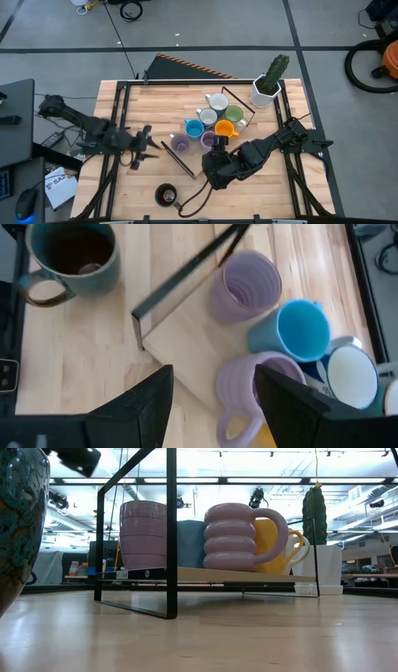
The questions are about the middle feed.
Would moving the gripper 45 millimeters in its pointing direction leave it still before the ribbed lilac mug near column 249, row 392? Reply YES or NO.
YES
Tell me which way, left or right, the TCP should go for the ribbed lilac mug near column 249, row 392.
right
